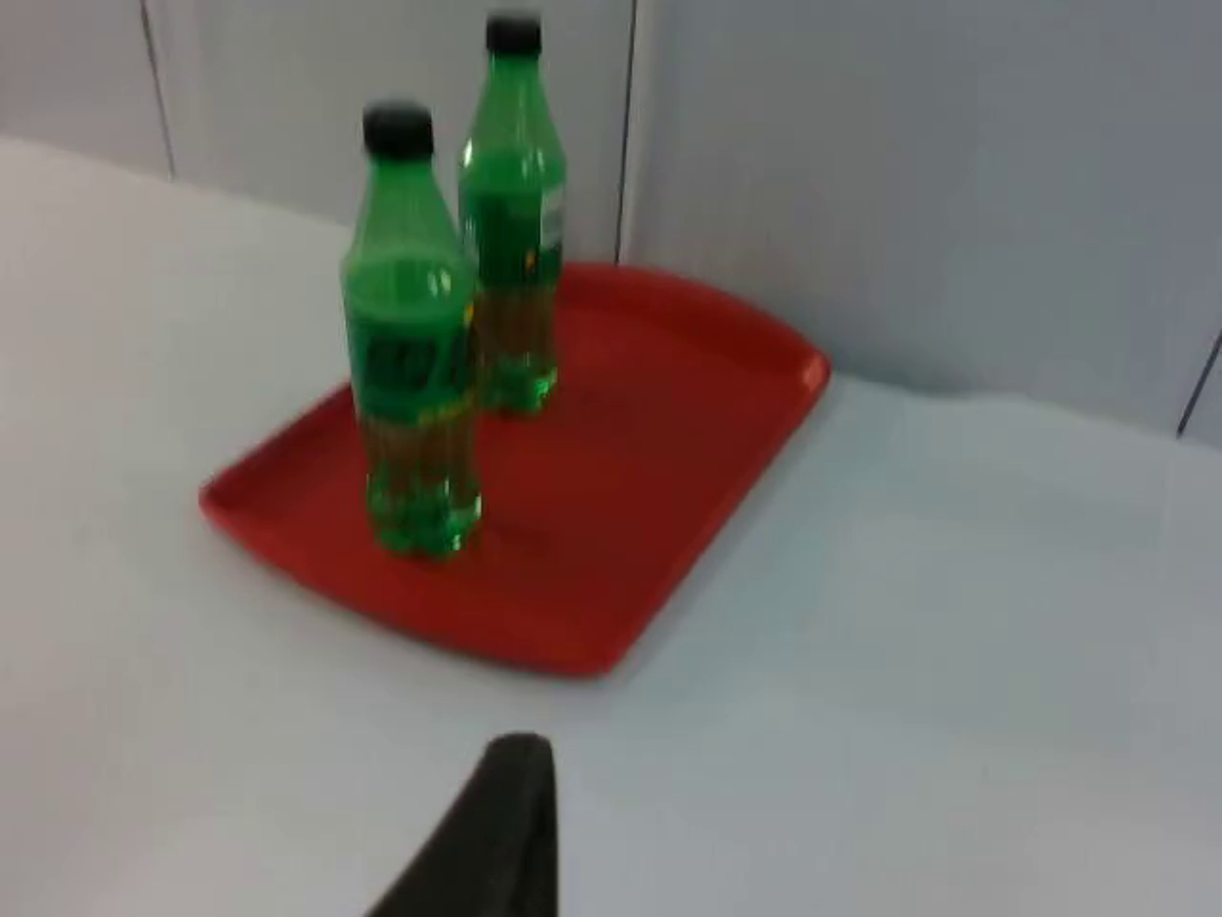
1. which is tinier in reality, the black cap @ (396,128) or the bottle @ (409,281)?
The black cap.
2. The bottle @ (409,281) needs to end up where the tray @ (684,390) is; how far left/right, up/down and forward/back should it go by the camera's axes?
13.8 centimetres right; 2.7 centimetres down; 24.7 centimetres forward.
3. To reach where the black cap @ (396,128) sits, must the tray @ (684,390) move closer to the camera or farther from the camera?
Closer.
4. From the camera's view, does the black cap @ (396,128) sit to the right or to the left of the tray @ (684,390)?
Left.
